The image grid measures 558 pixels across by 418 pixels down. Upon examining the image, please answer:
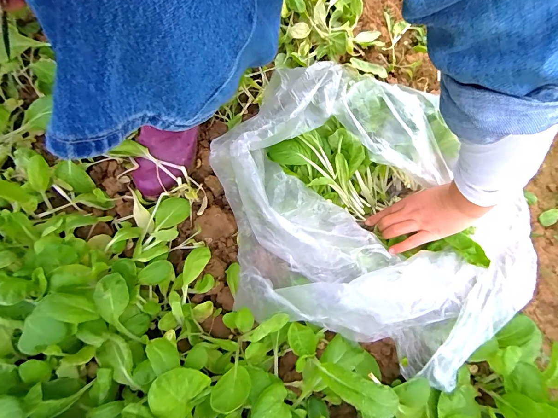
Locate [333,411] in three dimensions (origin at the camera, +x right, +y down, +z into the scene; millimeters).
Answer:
(83, 306, 471)

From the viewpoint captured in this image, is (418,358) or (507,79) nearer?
(507,79)

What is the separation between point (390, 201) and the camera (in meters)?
0.515

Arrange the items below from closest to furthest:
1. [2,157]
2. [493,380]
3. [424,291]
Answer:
[424,291], [493,380], [2,157]

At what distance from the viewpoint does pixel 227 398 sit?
13.47 inches

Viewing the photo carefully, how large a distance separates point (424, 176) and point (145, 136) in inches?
16.97

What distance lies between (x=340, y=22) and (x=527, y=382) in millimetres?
675

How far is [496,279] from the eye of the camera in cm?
36.8

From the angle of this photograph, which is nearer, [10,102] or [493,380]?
[493,380]

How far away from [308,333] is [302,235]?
140mm

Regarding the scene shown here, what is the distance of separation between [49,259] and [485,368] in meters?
0.655

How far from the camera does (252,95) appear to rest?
0.540 meters

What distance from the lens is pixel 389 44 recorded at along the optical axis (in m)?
0.597

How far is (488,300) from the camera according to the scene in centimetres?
36.7

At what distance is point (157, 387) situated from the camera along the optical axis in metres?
0.311

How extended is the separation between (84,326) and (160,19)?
0.346m

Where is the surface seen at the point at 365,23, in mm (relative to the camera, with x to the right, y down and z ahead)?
(174, -373, 610)

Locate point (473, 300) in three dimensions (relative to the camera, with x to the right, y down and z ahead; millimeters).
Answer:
(242, 113, 378)

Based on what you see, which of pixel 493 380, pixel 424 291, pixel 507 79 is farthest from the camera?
pixel 493 380

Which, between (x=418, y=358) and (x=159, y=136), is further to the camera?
(x=159, y=136)

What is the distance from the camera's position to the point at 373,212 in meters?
0.509

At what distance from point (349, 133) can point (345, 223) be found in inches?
5.16

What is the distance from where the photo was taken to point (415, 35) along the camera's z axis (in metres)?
0.632
